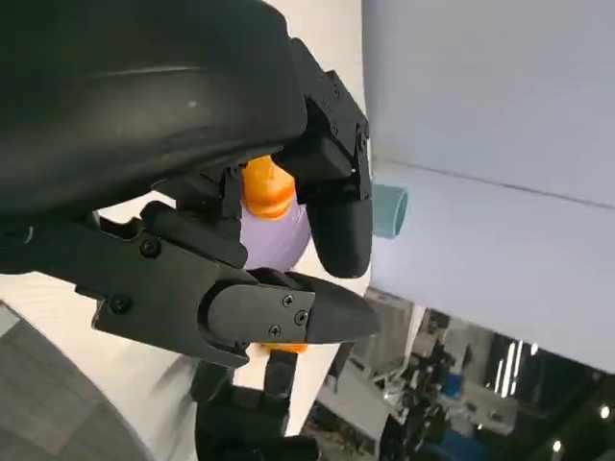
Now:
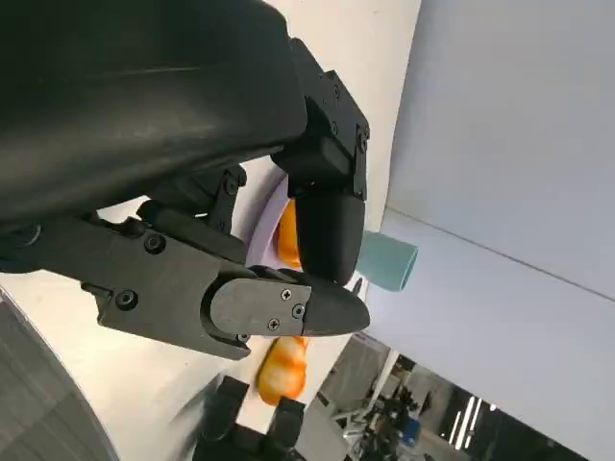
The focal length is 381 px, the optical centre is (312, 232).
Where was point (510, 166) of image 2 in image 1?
[485, 88]
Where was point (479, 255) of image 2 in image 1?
[472, 189]
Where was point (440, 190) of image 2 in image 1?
[421, 128]
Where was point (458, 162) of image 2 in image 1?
[433, 95]
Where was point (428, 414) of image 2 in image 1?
[470, 367]
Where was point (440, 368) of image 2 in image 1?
[457, 311]
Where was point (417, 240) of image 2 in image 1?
[407, 183]
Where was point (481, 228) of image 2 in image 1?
[469, 159]
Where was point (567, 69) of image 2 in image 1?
out of view
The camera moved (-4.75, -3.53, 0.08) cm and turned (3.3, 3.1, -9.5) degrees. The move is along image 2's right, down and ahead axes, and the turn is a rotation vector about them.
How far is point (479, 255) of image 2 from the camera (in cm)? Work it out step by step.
Same point in image 1: (472, 189)
Lens distortion: small
Corrected for the turn = (472, 189) rotated by (-3.3, -3.1, 9.5) degrees = (451, 236)
Disparity in x = 451 - 479 = -28 px
Pixels from centre = 451 - 312 = 139 px
Depth = (focal length * move right - pixels from centre * move ahead) / disparity = (381 * (-4.75) - 139 * 0.08) / (-28) = (-1809.75 - 11.12) / (-28) = -1820.87 / (-28) = 65.0 cm
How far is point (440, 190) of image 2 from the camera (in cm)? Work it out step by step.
Same point in image 1: (421, 128)
Lens distortion: small
Corrected for the turn = (421, 128) rotated by (-3.3, -3.1, 9.5) degrees = (411, 170)
Disparity in x = 411 - 440 = -29 px
Pixels from centre = 411 - 312 = 99 px
Depth = (focal length * move right - pixels from centre * move ahead) / disparity = (381 * (-4.75) - 99 * 0.08) / (-29) = (-1809.75 - 7.92) / (-29) = -1817.67 / (-29) = 62.7 cm
